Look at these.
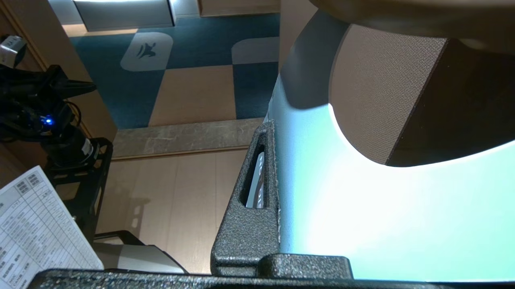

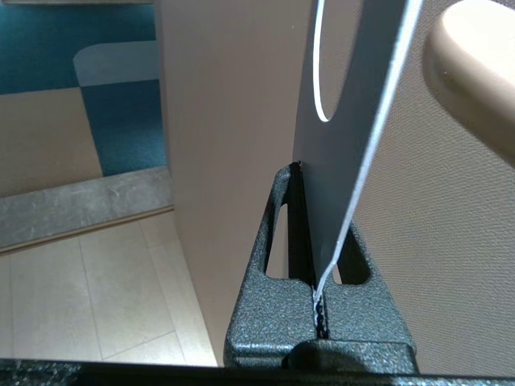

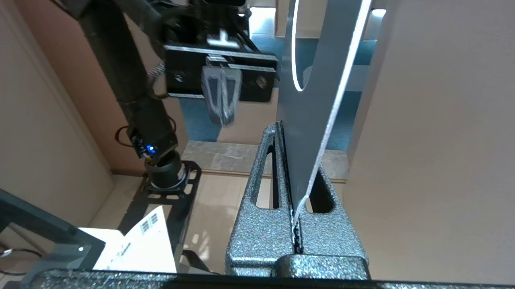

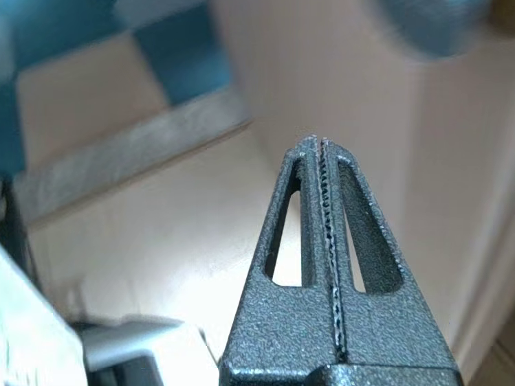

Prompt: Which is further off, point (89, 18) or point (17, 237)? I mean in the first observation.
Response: point (89, 18)

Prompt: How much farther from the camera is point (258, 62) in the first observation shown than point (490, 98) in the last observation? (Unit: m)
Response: 1.81

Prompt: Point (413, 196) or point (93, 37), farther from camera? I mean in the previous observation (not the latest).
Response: point (413, 196)

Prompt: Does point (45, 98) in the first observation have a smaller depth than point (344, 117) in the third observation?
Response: yes

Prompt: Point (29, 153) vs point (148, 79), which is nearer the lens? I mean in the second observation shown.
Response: point (29, 153)

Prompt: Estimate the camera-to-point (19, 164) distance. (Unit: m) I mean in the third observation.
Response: 0.85

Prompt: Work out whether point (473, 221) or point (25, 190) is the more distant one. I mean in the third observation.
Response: point (25, 190)

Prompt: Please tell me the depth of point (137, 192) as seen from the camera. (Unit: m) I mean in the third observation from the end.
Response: 1.34

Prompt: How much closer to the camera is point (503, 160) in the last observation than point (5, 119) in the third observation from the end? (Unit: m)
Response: 1.24

